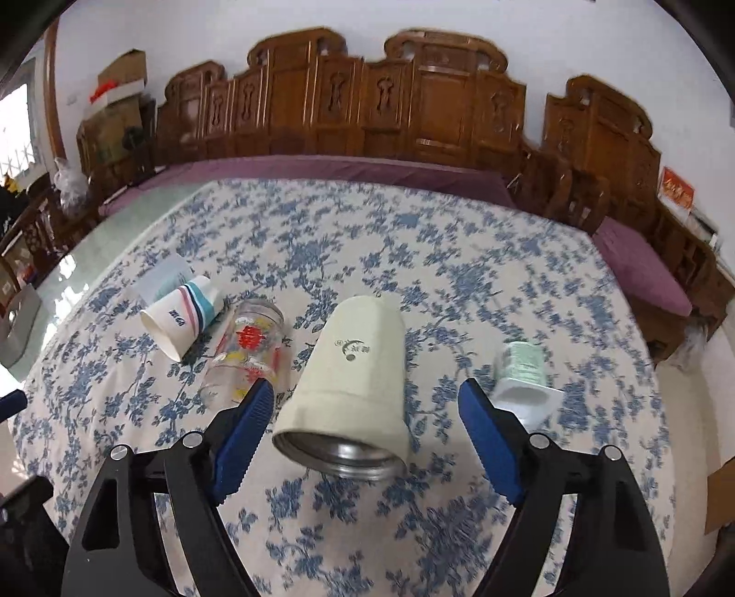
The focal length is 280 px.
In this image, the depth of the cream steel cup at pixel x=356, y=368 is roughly 17.9 cm.
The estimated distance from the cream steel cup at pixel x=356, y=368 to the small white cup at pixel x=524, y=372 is 14.0 cm.
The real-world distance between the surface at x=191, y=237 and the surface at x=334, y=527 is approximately 50.8 cm.
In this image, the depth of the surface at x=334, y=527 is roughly 16.7 cm.
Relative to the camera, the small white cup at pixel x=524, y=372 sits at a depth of 20.4 cm.
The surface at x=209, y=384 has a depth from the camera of 19.4 cm.
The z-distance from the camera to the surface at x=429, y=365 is 27.3 cm.
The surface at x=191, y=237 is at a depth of 44.5 cm.
